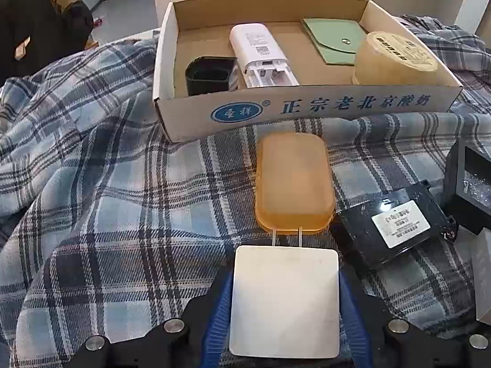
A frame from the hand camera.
Measuring how far the green pouch is from the black cup, with the tape's end hooked on the green pouch, which way does the tape run across the photo: right or left?
left

Turn this picture through a full turn: is the green pouch then on the left or right of it?
right

Does dragging the round yellow tub at pixel (397, 59) rightward take it away from the middle of the image?
yes

